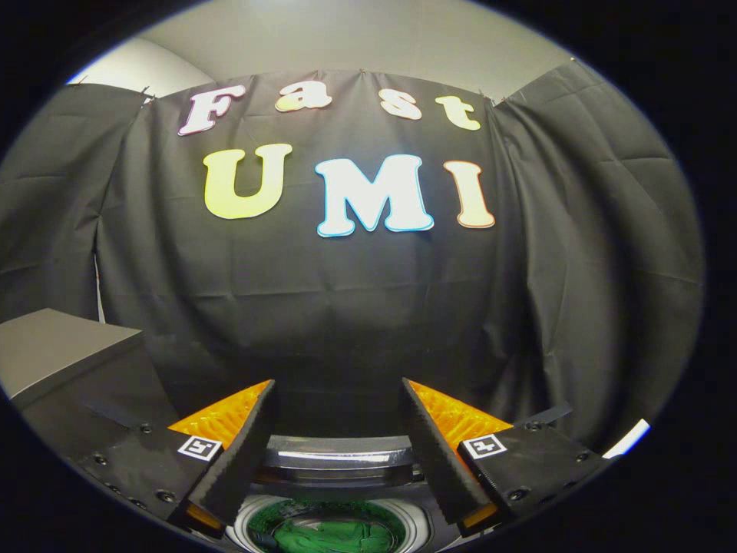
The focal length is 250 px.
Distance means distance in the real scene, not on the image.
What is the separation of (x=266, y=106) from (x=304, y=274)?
826mm

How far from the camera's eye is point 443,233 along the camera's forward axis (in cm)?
79.0

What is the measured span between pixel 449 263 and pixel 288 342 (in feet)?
1.933

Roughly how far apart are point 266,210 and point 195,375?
2.339ft

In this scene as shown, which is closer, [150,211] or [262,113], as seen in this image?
[150,211]

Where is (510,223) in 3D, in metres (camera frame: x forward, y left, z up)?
(0.813, -0.531, 0.230)

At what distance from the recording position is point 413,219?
76.8cm

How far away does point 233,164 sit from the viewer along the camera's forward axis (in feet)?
2.335

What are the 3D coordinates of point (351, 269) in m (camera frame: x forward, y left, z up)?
(0.747, 0.049, 0.022)

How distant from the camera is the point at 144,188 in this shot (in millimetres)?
598

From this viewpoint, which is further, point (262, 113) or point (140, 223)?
point (262, 113)

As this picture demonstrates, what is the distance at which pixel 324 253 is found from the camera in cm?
74.3

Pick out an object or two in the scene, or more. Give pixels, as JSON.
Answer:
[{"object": "white strip", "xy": [628, 439]}]

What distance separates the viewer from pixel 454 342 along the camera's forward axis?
800 millimetres

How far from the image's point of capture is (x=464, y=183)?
80.5 centimetres

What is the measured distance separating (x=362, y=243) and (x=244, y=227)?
15.06 inches

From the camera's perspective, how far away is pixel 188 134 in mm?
648
